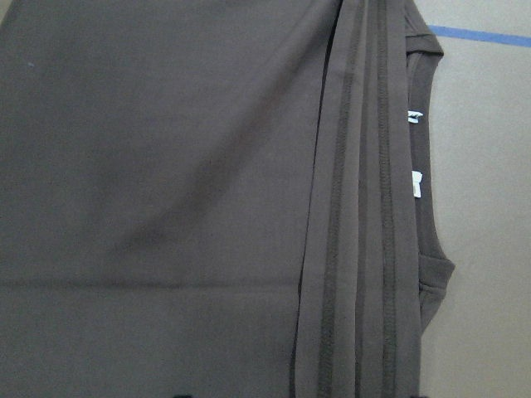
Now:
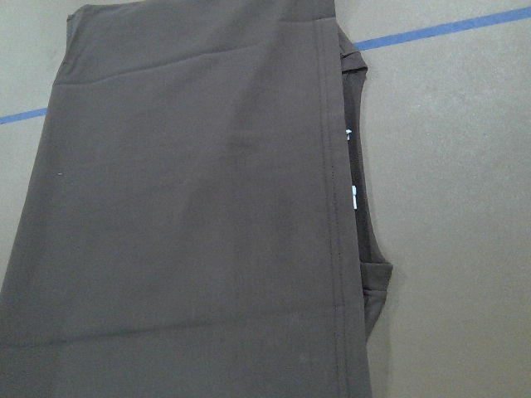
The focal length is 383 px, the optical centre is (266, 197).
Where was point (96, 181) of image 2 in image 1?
[90, 90]
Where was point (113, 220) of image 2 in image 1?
[110, 144]
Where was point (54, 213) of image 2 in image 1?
[18, 116]
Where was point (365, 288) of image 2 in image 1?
[424, 283]
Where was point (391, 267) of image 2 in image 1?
[451, 264]
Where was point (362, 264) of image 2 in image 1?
[423, 256]
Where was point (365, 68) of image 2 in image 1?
[441, 54]
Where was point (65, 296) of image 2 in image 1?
[24, 227]
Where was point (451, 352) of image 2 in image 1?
[505, 362]
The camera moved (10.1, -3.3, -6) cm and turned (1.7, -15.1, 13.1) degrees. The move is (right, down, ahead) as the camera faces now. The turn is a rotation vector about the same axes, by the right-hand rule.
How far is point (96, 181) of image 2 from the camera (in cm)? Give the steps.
Match in image 1: (90, 90)
Lens distortion: small
With the camera's turn undone = (90, 90) rotated by (-1.7, 15.1, -13.1) degrees = (185, 138)
Parallax in x = 185 - 96 = 89 px
Pixels from centre = 185 - 266 = -81 px
Depth = (focal length * move right - pixels from centre * move ahead) / parallax = (383 * 10.1 - (-81) * (-6)) / 89 = (3868.3 - 486) / 89 = 3382.3 / 89 = 38.0 cm
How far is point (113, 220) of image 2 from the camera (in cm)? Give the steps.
Match in image 1: (110, 144)
Lens distortion: small
With the camera's turn undone = (110, 144) rotated by (-1.7, 15.1, -13.1) degrees = (212, 182)
Parallax in x = 212 - 113 = 99 px
Pixels from centre = 212 - 266 = -54 px
Depth = (focal length * move right - pixels from centre * move ahead) / parallax = (383 * 10.1 - (-54) * (-6)) / 99 = (3868.3 - 324) / 99 = 3544.3 / 99 = 35.8 cm
